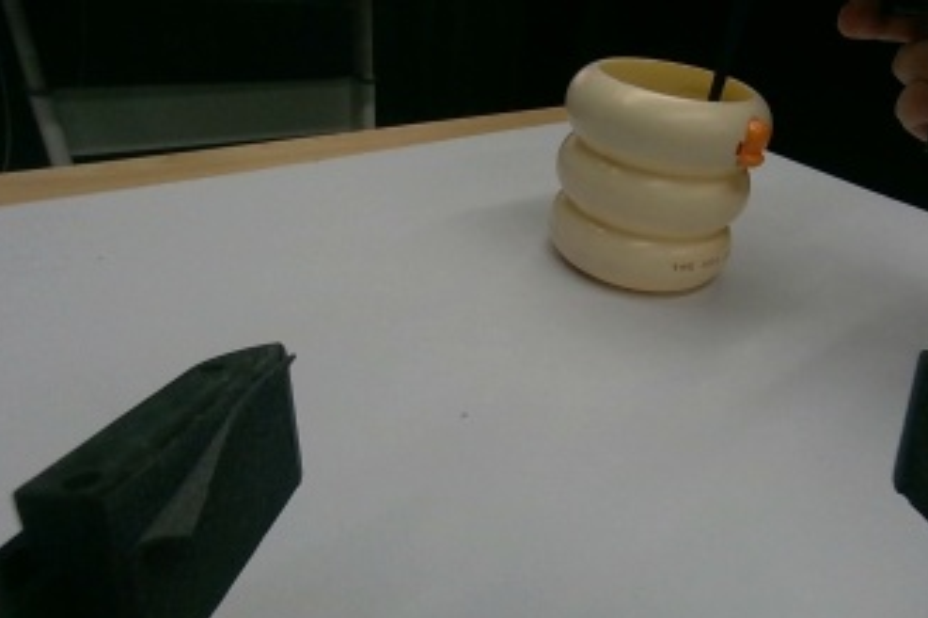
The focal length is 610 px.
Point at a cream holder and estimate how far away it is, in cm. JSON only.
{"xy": [658, 150], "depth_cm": 27.8}
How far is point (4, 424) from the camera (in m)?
0.202
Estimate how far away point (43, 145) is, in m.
1.356
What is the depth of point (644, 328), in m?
0.303
